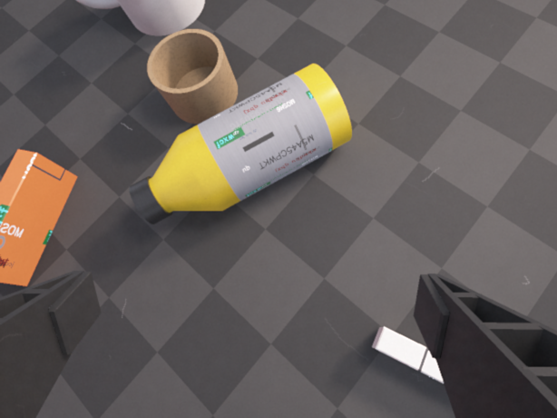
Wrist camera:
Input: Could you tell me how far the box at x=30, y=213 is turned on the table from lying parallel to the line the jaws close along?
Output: 77 degrees
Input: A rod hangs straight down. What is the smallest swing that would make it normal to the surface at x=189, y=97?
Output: 90 degrees
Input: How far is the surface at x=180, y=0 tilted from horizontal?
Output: 89 degrees
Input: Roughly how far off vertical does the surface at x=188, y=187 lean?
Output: 42 degrees
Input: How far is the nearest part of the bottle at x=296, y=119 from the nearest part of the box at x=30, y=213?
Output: 73 millimetres
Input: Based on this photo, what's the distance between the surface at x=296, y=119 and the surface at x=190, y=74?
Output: 138 millimetres
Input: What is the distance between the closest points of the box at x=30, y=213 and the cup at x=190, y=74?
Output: 93 millimetres
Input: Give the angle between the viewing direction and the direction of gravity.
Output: 21 degrees
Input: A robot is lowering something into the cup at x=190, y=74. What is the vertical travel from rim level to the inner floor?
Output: 38 millimetres
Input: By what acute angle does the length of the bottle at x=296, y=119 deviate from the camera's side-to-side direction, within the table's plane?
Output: 28 degrees
